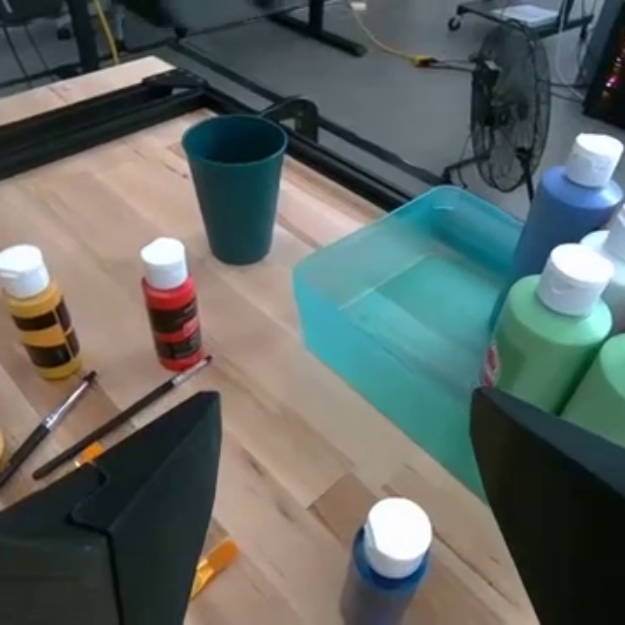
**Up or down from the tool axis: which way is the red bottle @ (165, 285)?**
Down.

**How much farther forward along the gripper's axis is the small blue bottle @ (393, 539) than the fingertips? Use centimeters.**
8.5 centimeters.

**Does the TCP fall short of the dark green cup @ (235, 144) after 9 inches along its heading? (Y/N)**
Y.

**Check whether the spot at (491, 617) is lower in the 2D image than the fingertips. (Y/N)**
Y.

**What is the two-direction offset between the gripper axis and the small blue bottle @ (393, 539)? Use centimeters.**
2.5 centimeters right, then 11.0 centimeters down.

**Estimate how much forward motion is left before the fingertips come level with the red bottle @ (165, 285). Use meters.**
0.243 meters.

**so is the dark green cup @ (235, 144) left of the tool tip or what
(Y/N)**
Y.

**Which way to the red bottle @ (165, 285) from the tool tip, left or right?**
Left.

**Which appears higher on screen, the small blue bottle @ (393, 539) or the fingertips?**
The fingertips.

